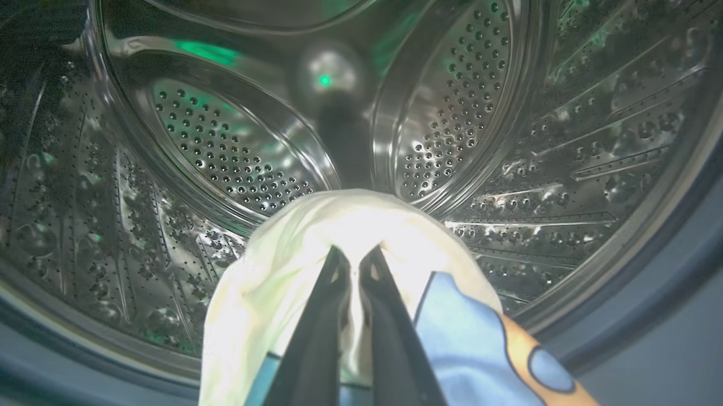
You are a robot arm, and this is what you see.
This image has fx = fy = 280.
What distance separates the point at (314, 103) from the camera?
33.0 cm
